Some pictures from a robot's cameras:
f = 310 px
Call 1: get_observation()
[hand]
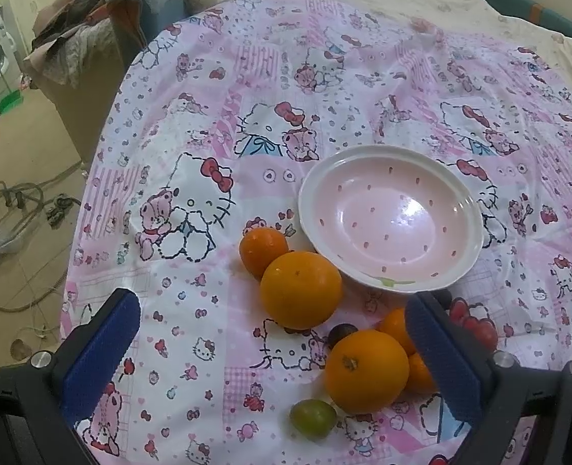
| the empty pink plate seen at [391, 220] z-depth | 32.8 cm. |
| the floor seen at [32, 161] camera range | 115.0 cm. |
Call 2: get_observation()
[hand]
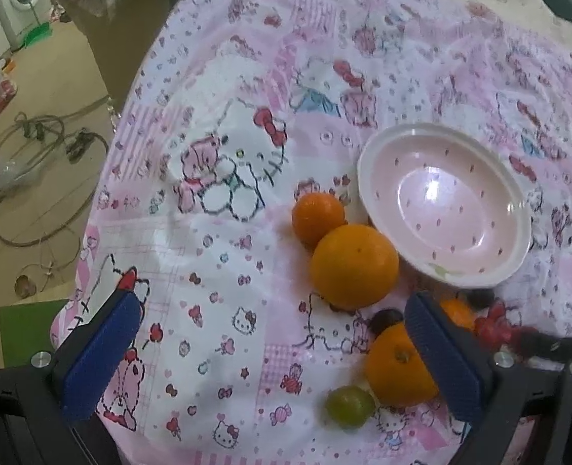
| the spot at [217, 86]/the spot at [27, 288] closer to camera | The spot at [217, 86]. |
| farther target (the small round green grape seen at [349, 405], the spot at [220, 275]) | The spot at [220, 275]. |
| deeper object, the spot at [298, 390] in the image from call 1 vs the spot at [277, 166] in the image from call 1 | The spot at [277, 166] in the image from call 1. |
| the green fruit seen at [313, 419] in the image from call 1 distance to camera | 18.7 cm. |
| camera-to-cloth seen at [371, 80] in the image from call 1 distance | 49.5 cm. |
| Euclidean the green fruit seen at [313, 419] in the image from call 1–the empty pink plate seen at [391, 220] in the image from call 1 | 22.1 cm. |
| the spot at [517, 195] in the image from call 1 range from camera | 33.8 cm. |
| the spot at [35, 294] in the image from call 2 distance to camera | 67.6 cm. |
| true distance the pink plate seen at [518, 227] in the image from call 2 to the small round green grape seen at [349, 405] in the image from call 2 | 24.6 cm. |
